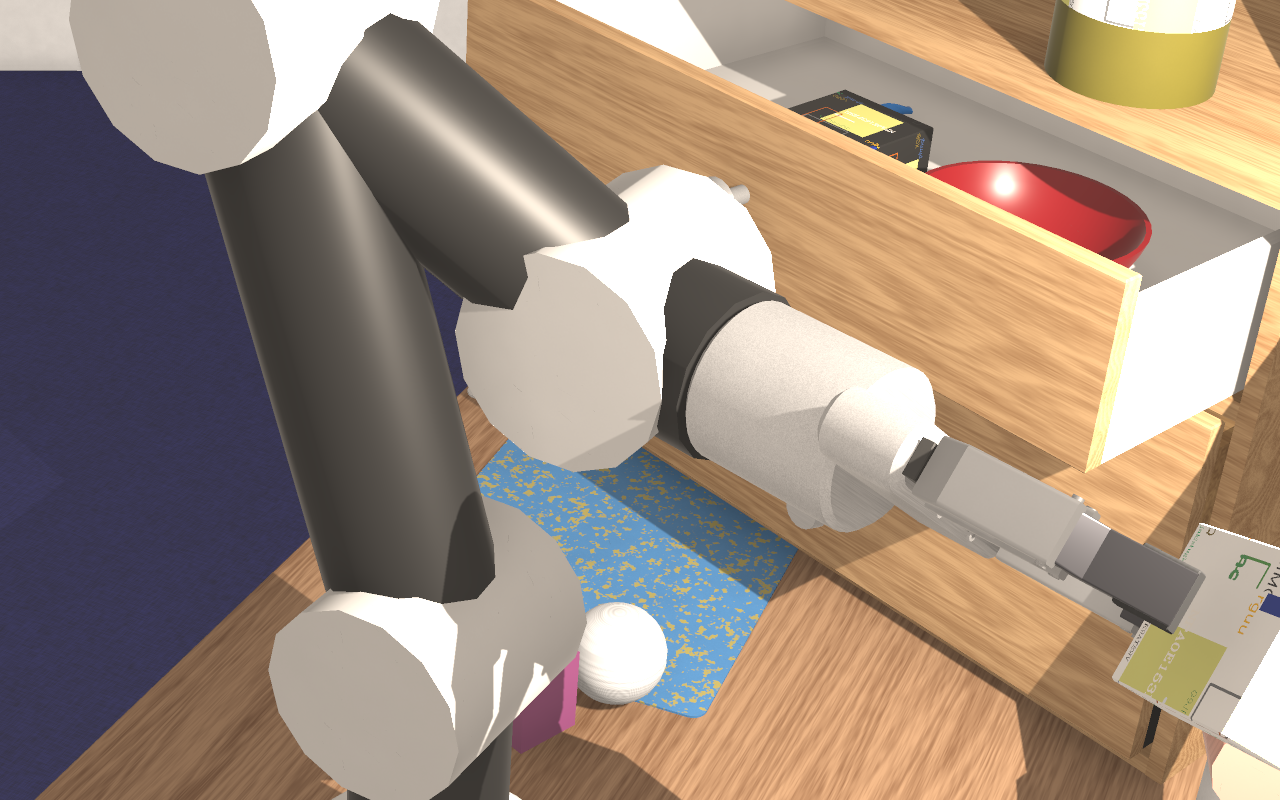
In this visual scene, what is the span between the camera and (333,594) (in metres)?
0.885

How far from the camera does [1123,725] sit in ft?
3.666

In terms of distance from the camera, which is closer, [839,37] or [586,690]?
[586,690]

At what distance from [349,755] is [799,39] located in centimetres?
66.6

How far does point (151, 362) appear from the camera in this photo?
2.700 meters

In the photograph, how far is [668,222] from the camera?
34.21 inches

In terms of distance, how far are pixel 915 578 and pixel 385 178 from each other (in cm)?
50.8

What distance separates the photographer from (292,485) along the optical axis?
2.476 m

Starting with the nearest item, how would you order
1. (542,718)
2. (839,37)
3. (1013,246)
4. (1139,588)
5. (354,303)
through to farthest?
1. (1139,588)
2. (354,303)
3. (1013,246)
4. (542,718)
5. (839,37)

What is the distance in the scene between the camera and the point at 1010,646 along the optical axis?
1164 mm

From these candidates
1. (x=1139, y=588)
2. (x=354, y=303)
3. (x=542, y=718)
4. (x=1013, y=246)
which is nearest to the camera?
(x=1139, y=588)

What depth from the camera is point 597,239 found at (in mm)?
845

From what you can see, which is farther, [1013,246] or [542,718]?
[542,718]

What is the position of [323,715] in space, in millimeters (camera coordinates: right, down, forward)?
(-138, 138, 899)

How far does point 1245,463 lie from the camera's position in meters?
1.019

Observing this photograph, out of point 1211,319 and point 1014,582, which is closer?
point 1211,319

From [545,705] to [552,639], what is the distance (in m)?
0.196

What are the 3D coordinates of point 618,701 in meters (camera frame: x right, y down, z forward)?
(-0.012, 0.166, 1.132)

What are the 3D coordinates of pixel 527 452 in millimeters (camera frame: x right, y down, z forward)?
(-48, 22, 880)

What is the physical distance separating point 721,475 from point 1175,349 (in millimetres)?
414

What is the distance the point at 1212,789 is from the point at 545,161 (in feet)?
1.349

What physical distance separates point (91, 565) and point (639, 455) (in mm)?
1128

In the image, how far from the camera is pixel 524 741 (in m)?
1.110
